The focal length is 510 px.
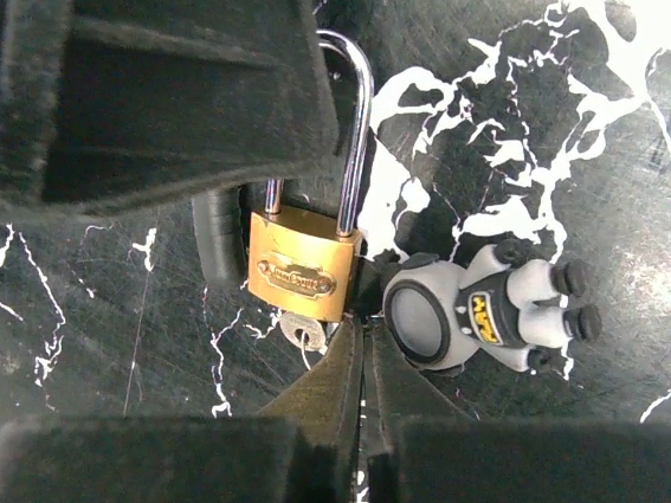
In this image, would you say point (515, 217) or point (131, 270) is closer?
point (515, 217)

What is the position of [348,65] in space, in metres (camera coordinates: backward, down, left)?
(-0.126, -0.045, -0.003)

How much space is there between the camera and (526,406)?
0.142m

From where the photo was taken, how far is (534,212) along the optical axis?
122 millimetres

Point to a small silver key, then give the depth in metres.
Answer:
(308, 330), 0.150 metres

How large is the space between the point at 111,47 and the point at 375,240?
8.7 centimetres

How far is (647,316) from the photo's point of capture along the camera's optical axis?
0.121 meters

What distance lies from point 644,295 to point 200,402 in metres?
0.151

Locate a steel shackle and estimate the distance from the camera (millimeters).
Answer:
[362,113], 127 millimeters

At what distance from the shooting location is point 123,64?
0.070m

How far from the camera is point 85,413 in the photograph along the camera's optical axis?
8.61 inches

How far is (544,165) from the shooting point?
0.387ft

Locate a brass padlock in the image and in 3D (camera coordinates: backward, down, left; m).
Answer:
(301, 264), at (-0.133, 0.003, 0.009)

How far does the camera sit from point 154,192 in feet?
0.258

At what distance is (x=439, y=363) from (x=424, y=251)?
0.031 m

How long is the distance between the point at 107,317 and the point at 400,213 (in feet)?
0.395

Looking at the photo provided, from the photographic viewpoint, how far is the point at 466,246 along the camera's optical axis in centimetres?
13.2

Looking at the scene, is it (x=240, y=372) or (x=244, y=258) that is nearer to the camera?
(x=244, y=258)

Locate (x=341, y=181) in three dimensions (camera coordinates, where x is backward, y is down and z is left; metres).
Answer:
(-0.139, -0.019, -0.002)

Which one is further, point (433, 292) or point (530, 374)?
point (530, 374)
